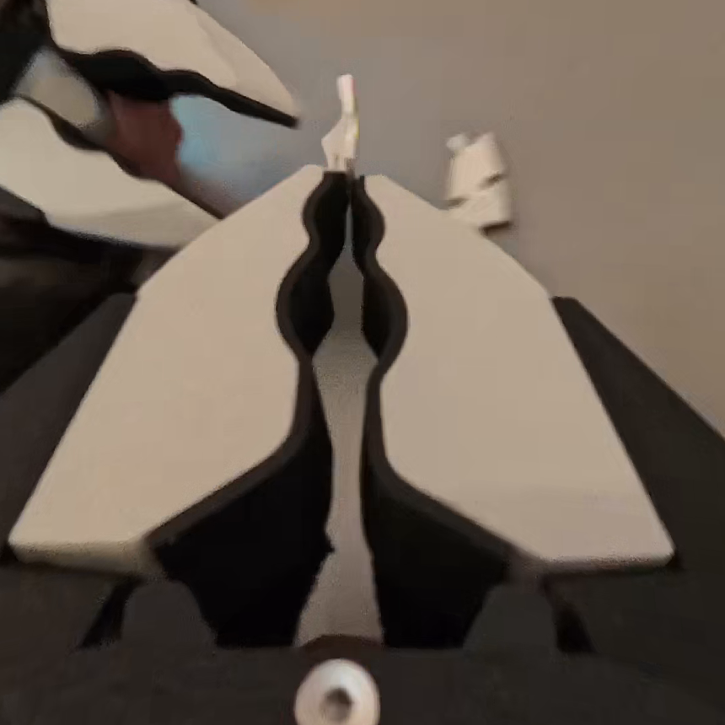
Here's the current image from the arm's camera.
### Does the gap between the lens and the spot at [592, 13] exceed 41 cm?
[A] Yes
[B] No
[B]

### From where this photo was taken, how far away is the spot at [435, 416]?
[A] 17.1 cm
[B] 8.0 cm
[B]

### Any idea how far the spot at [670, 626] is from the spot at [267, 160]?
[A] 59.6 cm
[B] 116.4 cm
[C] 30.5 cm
[C]

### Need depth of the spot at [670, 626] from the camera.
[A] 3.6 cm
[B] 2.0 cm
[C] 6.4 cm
[C]

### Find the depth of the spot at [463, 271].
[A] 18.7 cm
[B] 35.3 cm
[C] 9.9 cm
[C]

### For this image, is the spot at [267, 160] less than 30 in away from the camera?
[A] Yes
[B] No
[A]

